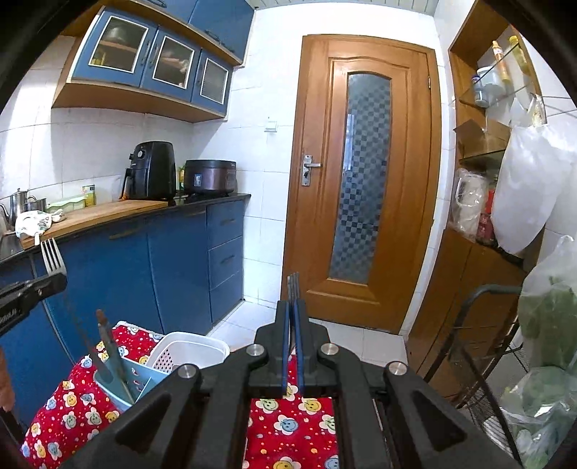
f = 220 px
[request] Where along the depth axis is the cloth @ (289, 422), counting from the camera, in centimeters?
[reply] Estimated at 27.6 cm.
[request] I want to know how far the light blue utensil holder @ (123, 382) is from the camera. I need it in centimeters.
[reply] Depth: 19.7 cm.
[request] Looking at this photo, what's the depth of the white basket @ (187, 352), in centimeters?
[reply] It's about 34.5 cm away.
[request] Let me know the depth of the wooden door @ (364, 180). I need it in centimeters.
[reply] The camera is 112.4 cm from the wooden door @ (364, 180).
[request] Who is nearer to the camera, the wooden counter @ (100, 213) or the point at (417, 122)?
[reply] The wooden counter @ (100, 213).
